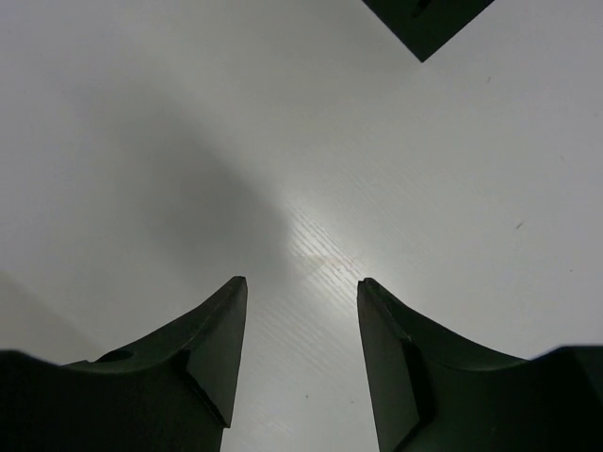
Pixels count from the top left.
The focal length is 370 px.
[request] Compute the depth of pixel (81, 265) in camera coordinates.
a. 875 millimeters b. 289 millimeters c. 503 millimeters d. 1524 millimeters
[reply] b
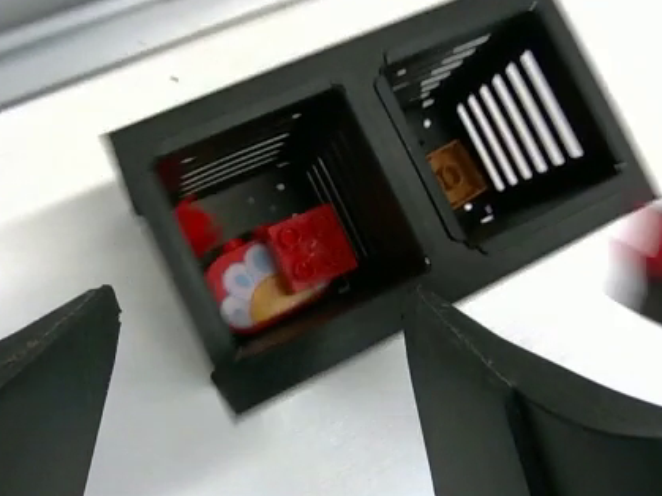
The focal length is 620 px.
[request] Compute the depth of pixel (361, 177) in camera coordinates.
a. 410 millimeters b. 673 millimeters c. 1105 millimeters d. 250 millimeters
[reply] d
